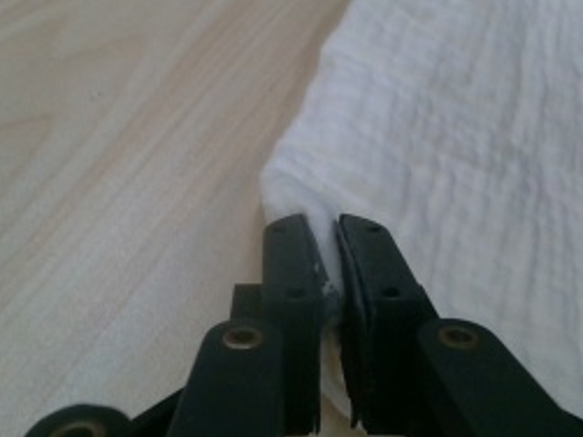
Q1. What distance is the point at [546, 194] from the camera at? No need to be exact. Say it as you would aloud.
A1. eighteen centimetres

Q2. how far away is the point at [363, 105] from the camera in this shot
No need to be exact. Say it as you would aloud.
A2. sixteen centimetres

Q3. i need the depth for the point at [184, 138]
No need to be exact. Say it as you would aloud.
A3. fourteen centimetres

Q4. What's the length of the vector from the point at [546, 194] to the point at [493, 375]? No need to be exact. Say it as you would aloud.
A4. thirteen centimetres

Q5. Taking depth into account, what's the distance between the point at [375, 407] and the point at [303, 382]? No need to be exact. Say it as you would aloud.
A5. one centimetre

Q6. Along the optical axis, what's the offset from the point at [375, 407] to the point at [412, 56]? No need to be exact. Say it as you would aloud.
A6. ten centimetres

